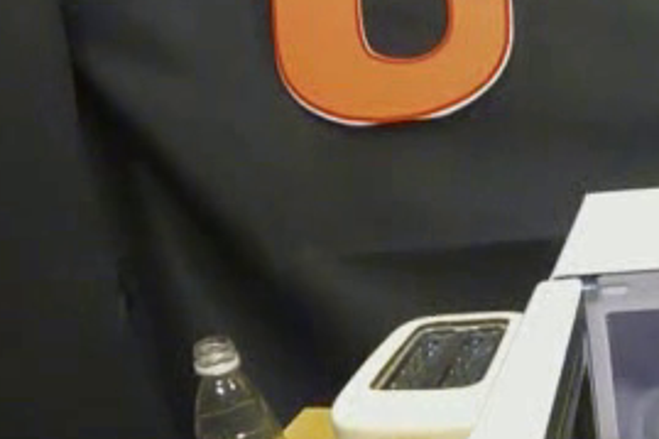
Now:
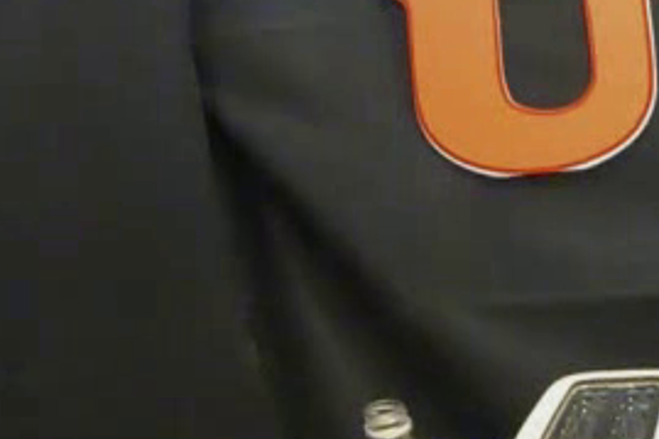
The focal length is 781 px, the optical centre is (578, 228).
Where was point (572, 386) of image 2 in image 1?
[417, 329]
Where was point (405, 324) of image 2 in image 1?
[267, 275]
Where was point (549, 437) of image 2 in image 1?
[386, 378]
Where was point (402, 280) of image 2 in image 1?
[264, 232]
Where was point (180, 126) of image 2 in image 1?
[50, 84]
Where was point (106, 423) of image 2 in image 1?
out of view
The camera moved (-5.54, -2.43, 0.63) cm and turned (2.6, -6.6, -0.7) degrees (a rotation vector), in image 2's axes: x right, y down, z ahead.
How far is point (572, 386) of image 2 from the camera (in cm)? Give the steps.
Same point in image 1: (417, 329)
Lens distortion: too large to triangulate
Depth by eye: about 58.7 cm
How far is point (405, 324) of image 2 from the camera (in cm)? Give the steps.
Same point in image 1: (267, 275)
Lens distortion: too large to triangulate
Depth by eye: about 81.5 cm
